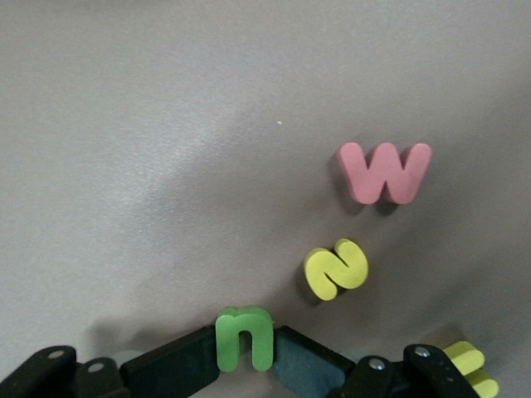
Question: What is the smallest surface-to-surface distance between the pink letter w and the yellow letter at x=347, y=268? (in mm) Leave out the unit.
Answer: 15

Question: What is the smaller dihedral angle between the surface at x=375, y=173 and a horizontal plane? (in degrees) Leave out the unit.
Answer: 1

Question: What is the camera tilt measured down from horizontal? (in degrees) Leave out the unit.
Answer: 87

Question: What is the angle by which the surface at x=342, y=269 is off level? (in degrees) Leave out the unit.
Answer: 4

